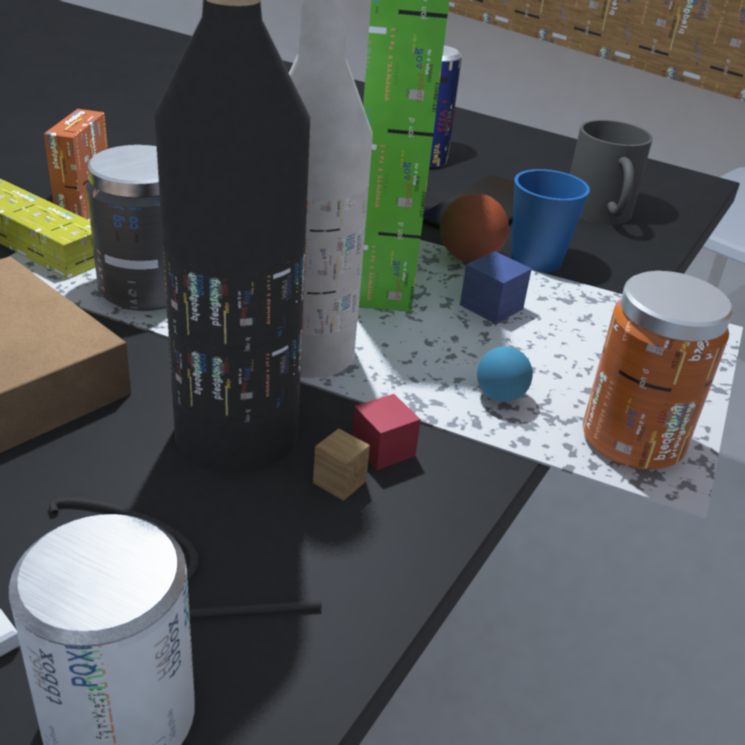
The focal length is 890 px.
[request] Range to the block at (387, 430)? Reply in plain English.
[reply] Roughly 60.0 centimeters.
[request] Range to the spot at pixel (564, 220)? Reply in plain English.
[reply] Its depth is about 83.5 centimeters.
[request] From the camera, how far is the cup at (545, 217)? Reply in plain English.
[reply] Around 83.1 centimeters.
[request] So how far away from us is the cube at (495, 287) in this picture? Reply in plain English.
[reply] The depth is 76.8 centimeters.
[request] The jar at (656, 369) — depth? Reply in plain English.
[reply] Estimated at 58.2 centimeters.
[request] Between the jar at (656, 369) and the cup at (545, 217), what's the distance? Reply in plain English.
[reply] Straight line: 28.9 centimeters.
